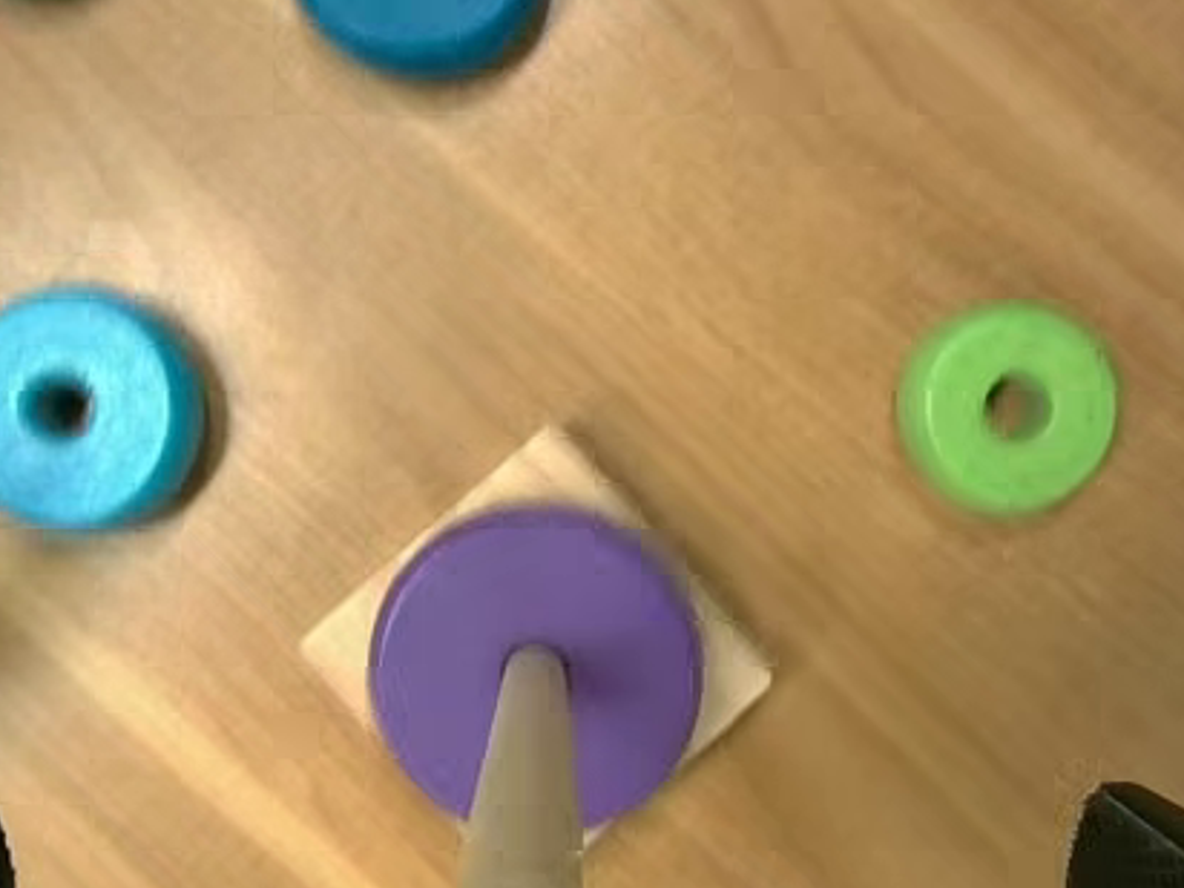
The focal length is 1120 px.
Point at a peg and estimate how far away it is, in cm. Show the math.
Location: (524, 797)
Endpoints: (464, 834), (581, 834)
Size in the image = 581 - 464 = 117 px
Actual size ≈ 1.5 cm
Depth = focal length · actual size / size in the image = 1120 · 1.5 / 117 = 14.4 cm
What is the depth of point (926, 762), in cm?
29.1
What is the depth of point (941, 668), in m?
0.291
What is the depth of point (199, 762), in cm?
29.2
